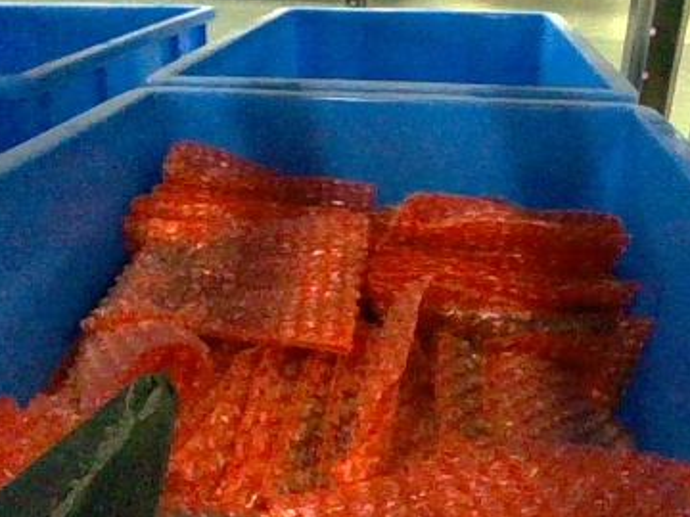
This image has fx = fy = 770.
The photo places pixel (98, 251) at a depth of 44.9 cm.
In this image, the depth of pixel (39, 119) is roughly 59.5 cm.
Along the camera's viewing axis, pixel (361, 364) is 37.7 cm out.
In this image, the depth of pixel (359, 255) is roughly 42.1 cm.
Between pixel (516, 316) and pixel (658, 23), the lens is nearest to pixel (516, 316).
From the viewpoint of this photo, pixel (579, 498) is 24.9 cm away.
